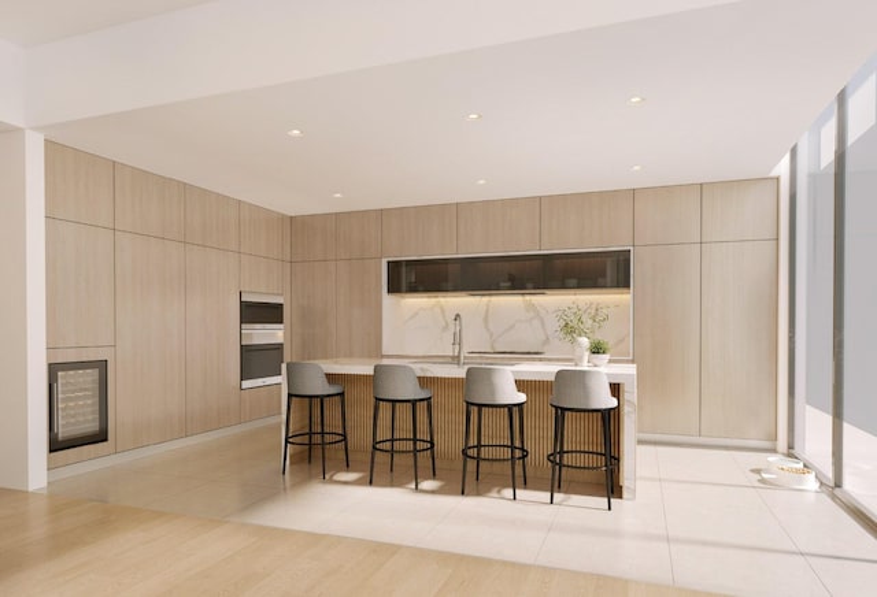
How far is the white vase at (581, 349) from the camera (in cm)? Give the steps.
Opposite edges: (581, 336), (581, 367)
Physical span ≈ 24.4 cm
Span in the image = 367 - 336 = 31 px
Focal length ≈ 570 px
Distance = focal length * physical span / span in the image = 570 * 24.4 / 31 = 448.6 cm
